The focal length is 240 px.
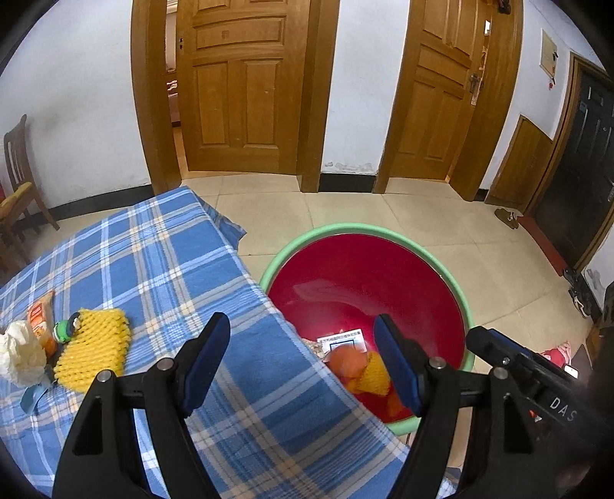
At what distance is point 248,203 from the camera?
1.249 m

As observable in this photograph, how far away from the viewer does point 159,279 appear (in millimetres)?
203

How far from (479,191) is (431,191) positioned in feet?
1.616

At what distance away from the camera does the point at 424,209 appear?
4.483 ft

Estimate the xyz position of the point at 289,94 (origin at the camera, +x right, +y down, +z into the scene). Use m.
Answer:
(-0.083, -0.892, 1.101)

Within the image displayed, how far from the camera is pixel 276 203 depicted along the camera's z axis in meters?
1.263

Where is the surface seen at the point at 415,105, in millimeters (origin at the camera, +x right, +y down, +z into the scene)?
(744, -993, 1219)

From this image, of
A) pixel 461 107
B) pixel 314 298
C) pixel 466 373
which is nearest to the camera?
pixel 466 373

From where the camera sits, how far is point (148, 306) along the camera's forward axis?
0.591 feet

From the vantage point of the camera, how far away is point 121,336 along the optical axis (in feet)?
0.458

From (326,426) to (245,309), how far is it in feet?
0.373

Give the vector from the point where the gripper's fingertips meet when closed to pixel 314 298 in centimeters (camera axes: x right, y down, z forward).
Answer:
(1.7, 3.8, 25.0)

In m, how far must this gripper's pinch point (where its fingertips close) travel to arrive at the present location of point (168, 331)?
0.122

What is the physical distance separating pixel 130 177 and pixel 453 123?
225.4 cm

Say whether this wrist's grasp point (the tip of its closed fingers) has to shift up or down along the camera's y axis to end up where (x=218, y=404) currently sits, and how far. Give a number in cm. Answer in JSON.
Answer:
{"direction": "down", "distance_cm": 7.1}

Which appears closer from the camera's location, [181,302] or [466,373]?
[466,373]

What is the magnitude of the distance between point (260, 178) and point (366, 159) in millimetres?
665

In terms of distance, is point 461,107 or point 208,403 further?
point 461,107

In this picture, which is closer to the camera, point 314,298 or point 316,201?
point 314,298

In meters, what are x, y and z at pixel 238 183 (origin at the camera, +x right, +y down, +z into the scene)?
(-0.412, -0.437, 1.384)

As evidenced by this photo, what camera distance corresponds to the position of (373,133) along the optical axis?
3.711 feet

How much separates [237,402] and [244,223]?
3.462 feet

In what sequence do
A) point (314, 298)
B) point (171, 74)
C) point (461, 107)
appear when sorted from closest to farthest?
point (314, 298)
point (171, 74)
point (461, 107)

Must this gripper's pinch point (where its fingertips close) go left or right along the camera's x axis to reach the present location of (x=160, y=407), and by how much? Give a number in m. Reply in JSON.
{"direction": "left", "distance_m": 0.042}

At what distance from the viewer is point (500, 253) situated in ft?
3.776

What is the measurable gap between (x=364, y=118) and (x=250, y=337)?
48.45 inches

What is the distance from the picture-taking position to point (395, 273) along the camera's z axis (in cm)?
32.1
